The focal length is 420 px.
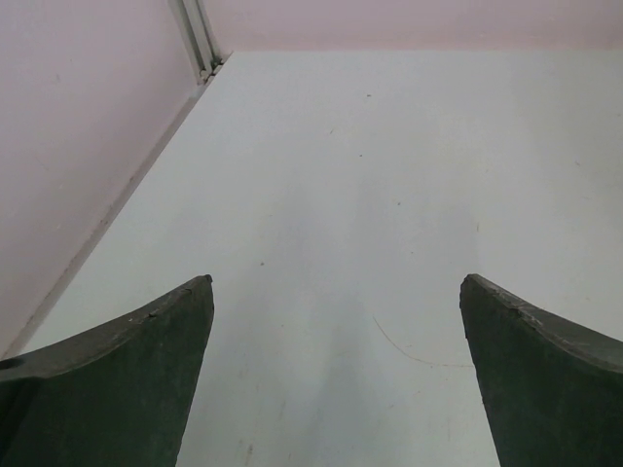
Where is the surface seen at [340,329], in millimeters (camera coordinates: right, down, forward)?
(19, 61, 265)

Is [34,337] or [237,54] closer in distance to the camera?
[34,337]

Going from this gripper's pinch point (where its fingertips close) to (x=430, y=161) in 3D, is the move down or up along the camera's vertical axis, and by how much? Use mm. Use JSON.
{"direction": "up", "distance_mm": 82}

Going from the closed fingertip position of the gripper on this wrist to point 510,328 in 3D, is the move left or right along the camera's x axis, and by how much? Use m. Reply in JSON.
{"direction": "right", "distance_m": 0.041}

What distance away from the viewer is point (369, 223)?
32.3 centimetres

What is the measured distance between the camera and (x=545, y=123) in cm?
37.7

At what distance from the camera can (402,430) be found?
21.9 centimetres

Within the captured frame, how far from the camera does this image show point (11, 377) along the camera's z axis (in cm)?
6.6

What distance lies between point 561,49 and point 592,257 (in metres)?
0.328

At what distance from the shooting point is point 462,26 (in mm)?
492

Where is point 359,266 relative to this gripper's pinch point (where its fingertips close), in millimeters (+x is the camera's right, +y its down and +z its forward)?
(25, 4, 147)

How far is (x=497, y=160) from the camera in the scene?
1.152 ft

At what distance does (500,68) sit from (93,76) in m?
0.424

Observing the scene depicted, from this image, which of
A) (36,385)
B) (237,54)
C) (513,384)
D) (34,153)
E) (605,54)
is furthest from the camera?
(237,54)

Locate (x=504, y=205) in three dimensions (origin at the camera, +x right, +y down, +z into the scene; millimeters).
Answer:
(150, -22, 314)

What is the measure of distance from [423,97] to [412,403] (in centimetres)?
31.9

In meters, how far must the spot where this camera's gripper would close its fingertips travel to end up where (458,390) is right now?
0.127

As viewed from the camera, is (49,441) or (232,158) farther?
(232,158)

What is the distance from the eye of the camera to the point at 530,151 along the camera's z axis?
35.3cm

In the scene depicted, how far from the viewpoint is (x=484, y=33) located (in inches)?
19.38

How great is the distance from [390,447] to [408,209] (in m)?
0.176

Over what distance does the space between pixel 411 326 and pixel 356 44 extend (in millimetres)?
408

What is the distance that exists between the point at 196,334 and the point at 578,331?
106 millimetres

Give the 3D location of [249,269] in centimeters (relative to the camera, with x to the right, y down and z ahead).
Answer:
(-4.4, 2.6, 30.9)

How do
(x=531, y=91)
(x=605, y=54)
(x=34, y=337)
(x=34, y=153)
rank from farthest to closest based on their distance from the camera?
(x=605, y=54)
(x=531, y=91)
(x=34, y=153)
(x=34, y=337)

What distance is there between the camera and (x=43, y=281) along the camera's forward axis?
1.237 feet
